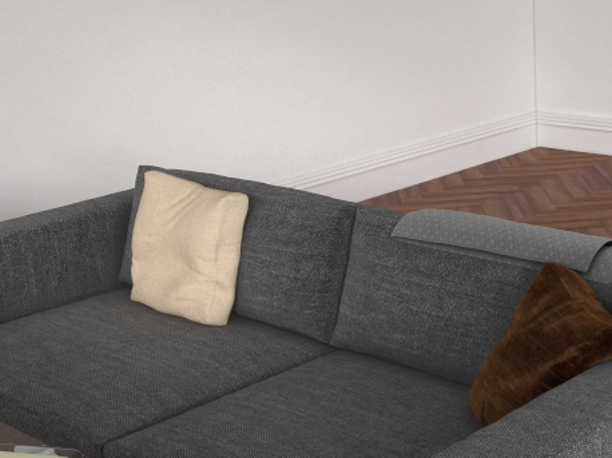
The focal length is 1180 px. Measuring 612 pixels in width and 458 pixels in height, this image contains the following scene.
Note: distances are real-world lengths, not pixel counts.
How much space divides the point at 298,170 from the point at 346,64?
26.4 inches

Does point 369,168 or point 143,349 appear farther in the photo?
point 369,168

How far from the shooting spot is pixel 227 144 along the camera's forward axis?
6.16 m

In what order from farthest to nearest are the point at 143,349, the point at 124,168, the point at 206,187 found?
the point at 124,168
the point at 206,187
the point at 143,349

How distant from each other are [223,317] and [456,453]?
5.59ft

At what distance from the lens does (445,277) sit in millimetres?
3288

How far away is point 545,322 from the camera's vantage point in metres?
2.81

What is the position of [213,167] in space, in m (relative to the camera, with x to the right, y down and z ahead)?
(-0.47, -0.31, 6.11)

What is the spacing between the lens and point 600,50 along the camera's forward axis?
7.46 metres

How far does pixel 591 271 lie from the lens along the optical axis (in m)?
2.97

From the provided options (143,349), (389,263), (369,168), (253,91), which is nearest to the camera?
(389,263)

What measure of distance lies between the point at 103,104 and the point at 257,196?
6.29 ft

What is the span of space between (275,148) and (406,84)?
108 cm

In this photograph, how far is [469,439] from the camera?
7.58 feet

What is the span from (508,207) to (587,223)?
1.82 feet

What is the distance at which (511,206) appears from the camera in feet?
21.3

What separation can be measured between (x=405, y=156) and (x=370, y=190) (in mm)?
341

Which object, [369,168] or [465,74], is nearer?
[369,168]

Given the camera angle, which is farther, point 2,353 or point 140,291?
point 140,291

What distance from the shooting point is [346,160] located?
6766mm

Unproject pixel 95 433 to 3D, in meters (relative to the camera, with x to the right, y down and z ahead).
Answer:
(-0.55, 0.54, 3.18)

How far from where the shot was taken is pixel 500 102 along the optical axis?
25.2ft

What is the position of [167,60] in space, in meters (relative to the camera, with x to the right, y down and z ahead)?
(-0.66, -0.81, 5.82)
